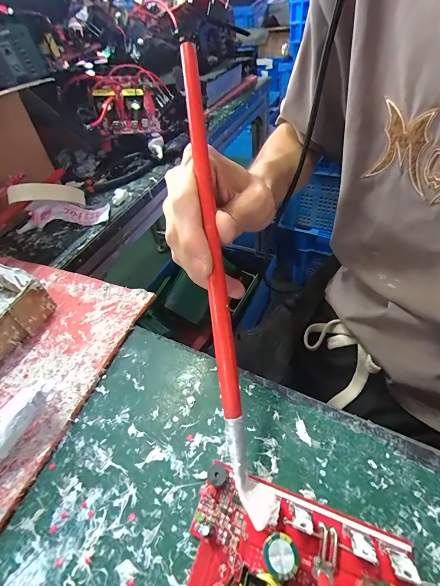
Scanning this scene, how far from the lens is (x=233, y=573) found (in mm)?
142

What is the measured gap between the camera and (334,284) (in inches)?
15.69

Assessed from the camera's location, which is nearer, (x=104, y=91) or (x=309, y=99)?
(x=309, y=99)

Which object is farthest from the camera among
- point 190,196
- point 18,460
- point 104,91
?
point 104,91

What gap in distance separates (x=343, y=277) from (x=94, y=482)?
1.191ft

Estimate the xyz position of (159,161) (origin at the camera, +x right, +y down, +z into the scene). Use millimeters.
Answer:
(-98, -214, 454)

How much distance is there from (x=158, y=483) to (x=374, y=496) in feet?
0.416

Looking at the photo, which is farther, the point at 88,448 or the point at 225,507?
the point at 88,448

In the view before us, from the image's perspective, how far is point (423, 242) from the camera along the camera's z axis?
0.258m

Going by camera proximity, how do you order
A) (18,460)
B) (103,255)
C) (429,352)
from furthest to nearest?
(103,255), (429,352), (18,460)

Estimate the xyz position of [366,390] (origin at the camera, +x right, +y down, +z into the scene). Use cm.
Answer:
(17.5, 11.7, 33.5)

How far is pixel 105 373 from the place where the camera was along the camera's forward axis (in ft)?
0.746

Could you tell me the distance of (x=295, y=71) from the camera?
289mm

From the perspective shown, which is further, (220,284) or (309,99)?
(309,99)

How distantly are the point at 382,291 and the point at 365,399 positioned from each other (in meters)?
0.129

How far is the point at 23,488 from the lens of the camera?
0.176 metres

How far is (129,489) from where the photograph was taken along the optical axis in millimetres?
173

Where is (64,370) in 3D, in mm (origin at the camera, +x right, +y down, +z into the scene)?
(-126, 63, 227)

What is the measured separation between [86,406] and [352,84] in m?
0.340

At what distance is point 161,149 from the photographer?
1.541 ft

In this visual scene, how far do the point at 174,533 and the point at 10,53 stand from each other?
0.477 meters

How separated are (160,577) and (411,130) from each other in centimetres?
33.8

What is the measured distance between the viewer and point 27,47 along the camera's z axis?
316 mm
